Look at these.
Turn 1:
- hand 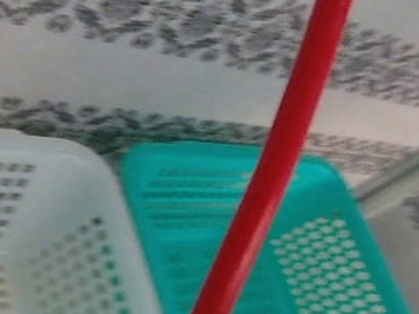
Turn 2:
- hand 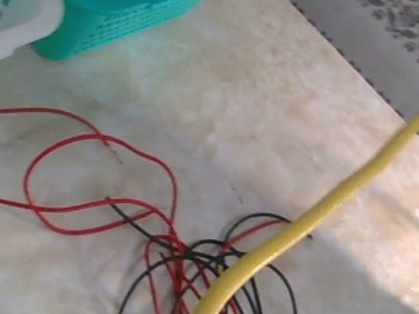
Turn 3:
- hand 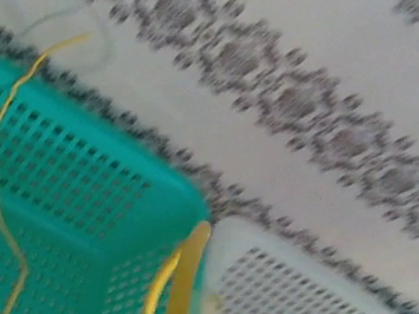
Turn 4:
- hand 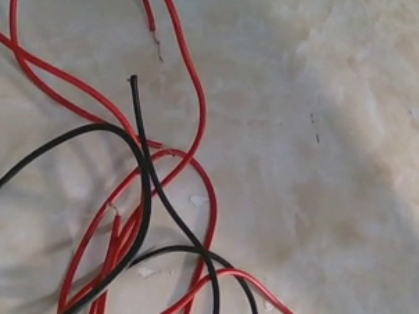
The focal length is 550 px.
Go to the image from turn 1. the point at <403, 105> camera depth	57.7 cm.
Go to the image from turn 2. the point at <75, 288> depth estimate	36.7 cm.
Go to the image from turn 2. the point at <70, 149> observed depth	42.7 cm.
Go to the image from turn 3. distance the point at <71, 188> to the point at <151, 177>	6.7 cm.
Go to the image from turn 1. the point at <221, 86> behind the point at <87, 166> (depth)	7.1 cm.
